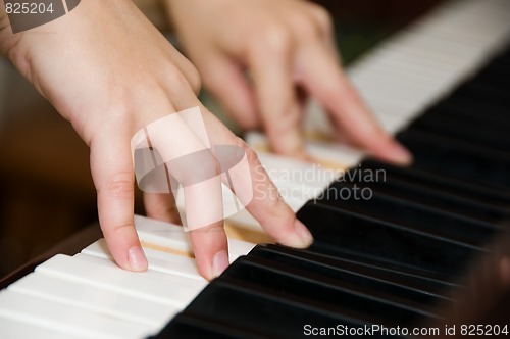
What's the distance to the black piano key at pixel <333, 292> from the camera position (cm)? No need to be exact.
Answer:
about 41 centimeters
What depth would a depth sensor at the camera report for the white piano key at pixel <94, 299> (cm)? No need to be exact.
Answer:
about 39 centimeters
